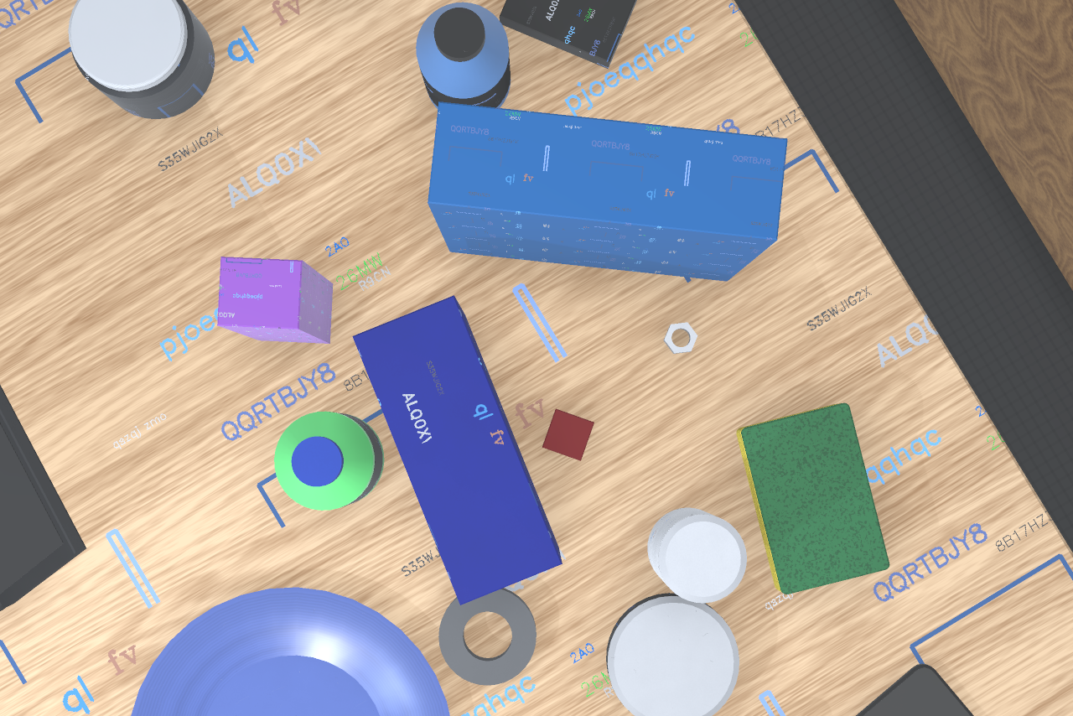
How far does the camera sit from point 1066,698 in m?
1.409

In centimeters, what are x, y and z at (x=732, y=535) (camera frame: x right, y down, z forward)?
(11.7, 10.6, 128.0)

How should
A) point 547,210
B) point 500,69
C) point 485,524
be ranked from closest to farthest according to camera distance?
point 547,210 → point 485,524 → point 500,69

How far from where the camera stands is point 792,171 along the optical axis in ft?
4.667

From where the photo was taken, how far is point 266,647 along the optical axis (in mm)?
1403

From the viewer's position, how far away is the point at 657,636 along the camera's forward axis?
4.514 ft

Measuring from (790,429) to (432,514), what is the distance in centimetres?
27.6

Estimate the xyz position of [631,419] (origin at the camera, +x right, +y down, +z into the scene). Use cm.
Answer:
(6.3, 4.1, 141.6)

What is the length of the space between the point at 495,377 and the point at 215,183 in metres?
0.227

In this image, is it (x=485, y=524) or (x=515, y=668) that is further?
(x=515, y=668)

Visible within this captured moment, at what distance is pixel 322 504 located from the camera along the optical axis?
1.310 meters

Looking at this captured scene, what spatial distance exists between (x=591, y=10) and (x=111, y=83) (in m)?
0.315

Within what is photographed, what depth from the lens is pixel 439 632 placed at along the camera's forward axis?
139.2 centimetres

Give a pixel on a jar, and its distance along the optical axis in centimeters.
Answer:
[142, 54], 131.3 centimeters

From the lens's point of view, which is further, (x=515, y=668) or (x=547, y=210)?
(x=515, y=668)

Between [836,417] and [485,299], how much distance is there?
9.56 inches

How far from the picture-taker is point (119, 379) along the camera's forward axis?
1.417 m

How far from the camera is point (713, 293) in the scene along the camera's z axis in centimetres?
141.9
